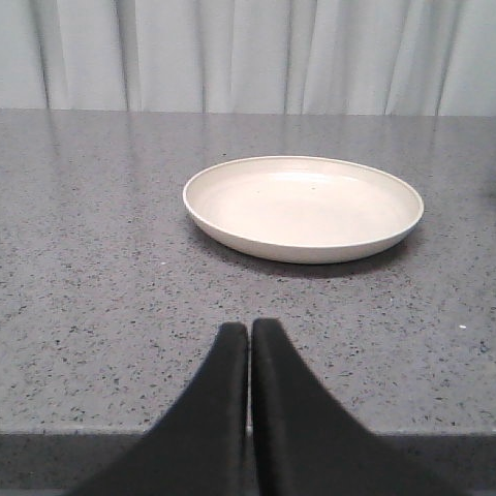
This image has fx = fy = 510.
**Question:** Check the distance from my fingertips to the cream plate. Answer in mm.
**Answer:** 333 mm

